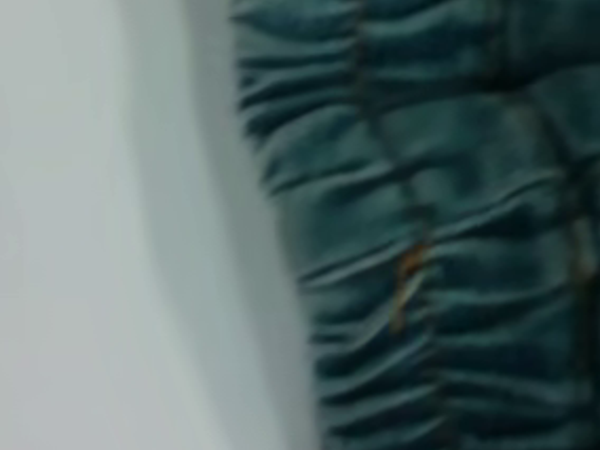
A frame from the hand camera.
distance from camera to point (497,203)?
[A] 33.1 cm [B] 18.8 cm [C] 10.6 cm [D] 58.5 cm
[B]
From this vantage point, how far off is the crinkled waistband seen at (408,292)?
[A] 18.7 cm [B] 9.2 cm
[A]
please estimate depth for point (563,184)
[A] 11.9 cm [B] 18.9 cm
[B]
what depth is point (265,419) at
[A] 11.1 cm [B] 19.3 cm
[B]
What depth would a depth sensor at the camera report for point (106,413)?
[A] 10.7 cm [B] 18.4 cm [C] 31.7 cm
[B]
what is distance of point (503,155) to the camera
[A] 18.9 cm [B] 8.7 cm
[A]
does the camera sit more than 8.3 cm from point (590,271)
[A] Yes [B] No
[A]
